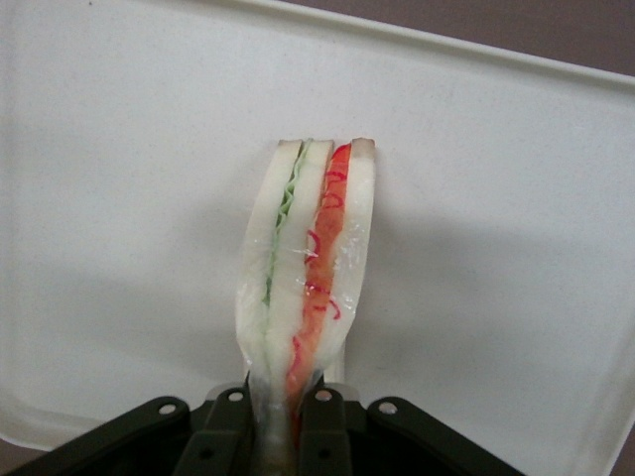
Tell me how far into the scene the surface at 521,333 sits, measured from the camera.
Approximately 0.214 metres.
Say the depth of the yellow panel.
Yellow panel not found.
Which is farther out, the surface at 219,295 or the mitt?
Not in this picture.
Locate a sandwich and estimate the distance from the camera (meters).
308,268, 0.148 metres
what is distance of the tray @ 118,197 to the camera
Approximately 0.204 metres.
